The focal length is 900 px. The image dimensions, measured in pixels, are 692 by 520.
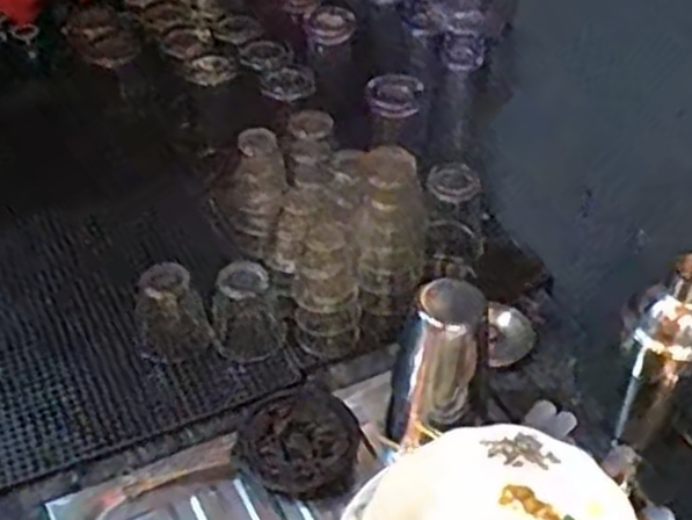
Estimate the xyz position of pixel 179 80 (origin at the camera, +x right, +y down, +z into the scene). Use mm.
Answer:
(-191, -205, 1042)

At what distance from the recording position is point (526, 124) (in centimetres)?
94.7

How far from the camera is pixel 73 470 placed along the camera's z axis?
2.509ft

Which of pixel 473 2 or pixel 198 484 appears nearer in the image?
pixel 198 484

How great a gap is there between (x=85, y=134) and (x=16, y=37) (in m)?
0.182

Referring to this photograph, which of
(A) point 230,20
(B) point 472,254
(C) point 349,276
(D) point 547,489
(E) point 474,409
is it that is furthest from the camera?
(A) point 230,20

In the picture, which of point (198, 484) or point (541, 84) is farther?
point (541, 84)

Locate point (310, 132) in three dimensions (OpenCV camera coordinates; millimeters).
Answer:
(-37, -132, 939)

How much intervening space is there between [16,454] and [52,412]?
0.051m

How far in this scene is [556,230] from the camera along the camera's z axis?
3.053 feet

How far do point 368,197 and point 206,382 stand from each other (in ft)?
0.818

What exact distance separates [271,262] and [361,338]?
0.115m

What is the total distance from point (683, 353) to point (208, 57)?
0.622 m

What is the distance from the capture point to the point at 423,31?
0.977 meters

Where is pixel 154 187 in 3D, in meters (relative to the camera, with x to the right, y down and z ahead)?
(-0.244, -0.092, 1.155)

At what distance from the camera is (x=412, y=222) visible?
2.724 ft

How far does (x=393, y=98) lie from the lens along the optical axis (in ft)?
2.951

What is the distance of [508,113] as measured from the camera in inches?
37.67

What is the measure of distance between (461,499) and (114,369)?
0.382 meters

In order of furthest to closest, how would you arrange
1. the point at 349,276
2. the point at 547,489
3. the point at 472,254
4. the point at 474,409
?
the point at 472,254
the point at 349,276
the point at 474,409
the point at 547,489

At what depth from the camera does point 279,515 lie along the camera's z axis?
743 mm

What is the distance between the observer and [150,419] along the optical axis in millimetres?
838

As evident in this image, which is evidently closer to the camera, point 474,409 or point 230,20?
point 474,409
